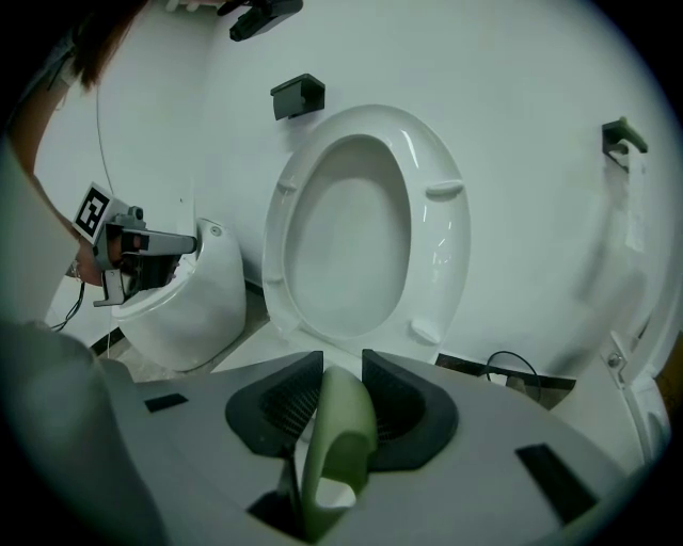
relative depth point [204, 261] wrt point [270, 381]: 445 mm
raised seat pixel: [362, 225]
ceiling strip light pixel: No ceiling strip light in view
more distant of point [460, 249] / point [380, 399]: Point [460, 249]
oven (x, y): Not in frame
